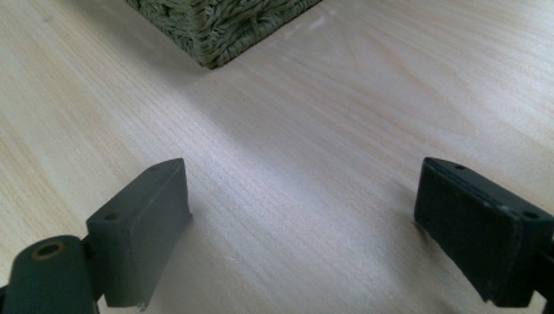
Q: Who's closer to the camera, the point at [290, 203] or the point at [93, 15]?
A: point at [290, 203]
Q: What's the depth to the point at [235, 203]? (in millimetres) Number only.
A: 114
Q: Quick one: depth of the point at [212, 71]? (in millimetres) Number only.
A: 149
Q: Find the distance between the point at [544, 93] and the camera. (in millimetres) Number only.
A: 136
Q: Let me know the depth of the point at [416, 261]. (in millimetres) Number only.
A: 101
Q: What's the camera's distance to the point at [200, 224]? (in millimetres) Number only.
A: 109
